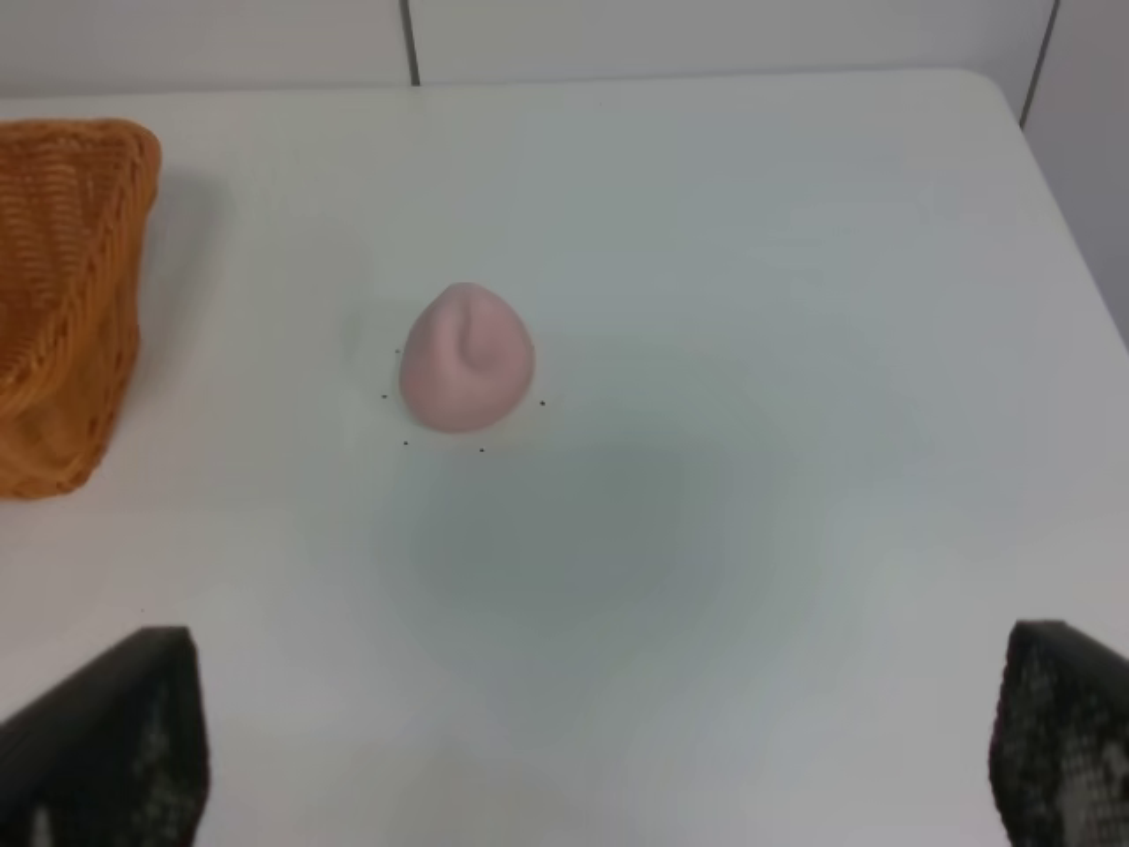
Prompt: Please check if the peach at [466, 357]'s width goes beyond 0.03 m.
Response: Yes.

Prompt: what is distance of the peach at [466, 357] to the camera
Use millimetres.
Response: 479 mm.

